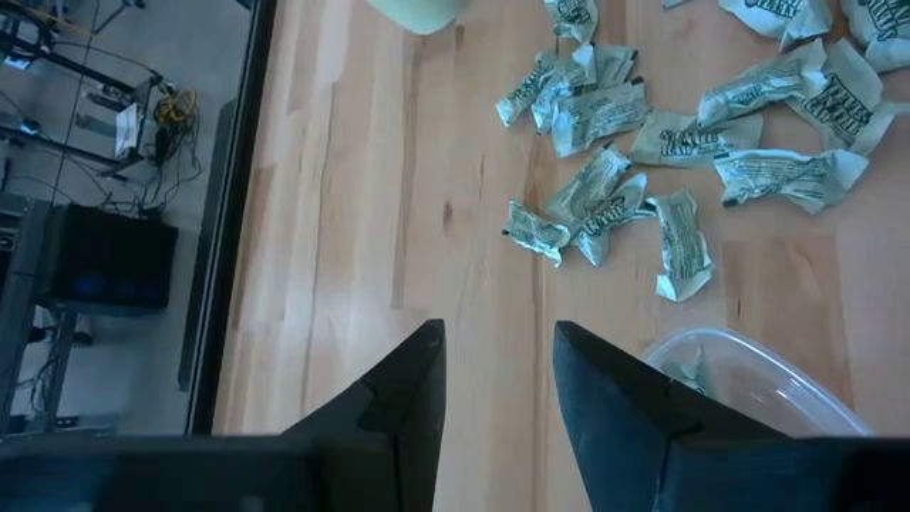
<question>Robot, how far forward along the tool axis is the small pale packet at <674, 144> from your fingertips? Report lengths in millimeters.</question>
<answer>about 151 mm</answer>
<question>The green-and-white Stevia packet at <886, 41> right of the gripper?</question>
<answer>yes</answer>
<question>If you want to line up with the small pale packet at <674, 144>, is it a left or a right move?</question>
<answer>right</answer>
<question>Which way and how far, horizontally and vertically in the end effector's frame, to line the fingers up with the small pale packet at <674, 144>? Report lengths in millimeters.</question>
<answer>right 103 mm, up 30 mm</answer>
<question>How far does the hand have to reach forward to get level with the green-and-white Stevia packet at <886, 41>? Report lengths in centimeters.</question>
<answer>about 11.8 cm</answer>
